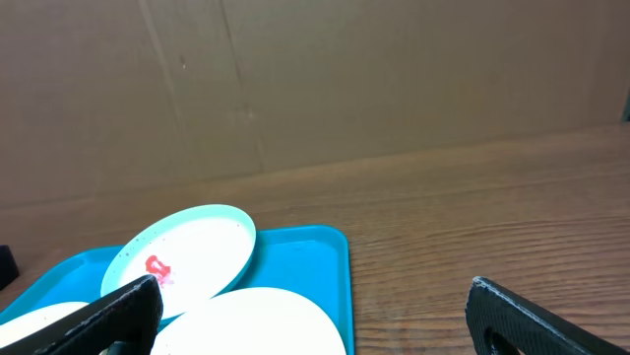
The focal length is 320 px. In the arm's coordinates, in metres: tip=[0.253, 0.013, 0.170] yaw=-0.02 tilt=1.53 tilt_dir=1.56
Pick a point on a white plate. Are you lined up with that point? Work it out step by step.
White plate: pixel (261, 320)
Spot straight below the gripper: below the image
Error right in the image ~ -0.083 m
Error up in the image ~ 0.142 m
Image right, in the arm's axes = (cos(yaw), sin(yaw)) = (cos(-0.02), sin(-0.02)) = (1.000, -0.020)
Image up, in the arm's axes = (-sin(yaw), cos(yaw)) = (0.020, 1.000)
Move = error right * image right + error up * image up = -0.083 * (1.000, -0.020) + 0.142 * (0.020, 1.000) = (-0.080, 0.144) m
New position = tip + move = (0.253, 0.013) + (-0.080, 0.144) = (0.173, 0.157) m
Length of the move = sqrt((-0.080)**2 + 0.144**2) = 0.165 m
Lined up (within 0.02 m)? 0.165 >= 0.02, so no
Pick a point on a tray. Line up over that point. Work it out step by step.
Tray: pixel (300, 259)
Spot straight below the gripper: below the image
Error right in the image ~ -0.049 m
Error up in the image ~ 0.228 m
Image right, in the arm's axes = (cos(yaw), sin(yaw)) = (cos(-0.02), sin(-0.02)) = (1.000, -0.020)
Image up, in the arm's axes = (-sin(yaw), cos(yaw)) = (0.020, 1.000)
Move = error right * image right + error up * image up = -0.049 * (1.000, -0.020) + 0.228 * (0.020, 1.000) = (-0.044, 0.229) m
New position = tip + move = (0.253, 0.013) + (-0.044, 0.229) = (0.209, 0.242) m
Length of the move = sqrt((-0.044)**2 + 0.229**2) = 0.233 m
Lined up before moving (within 0.02 m)? 0.233 >= 0.02, so no
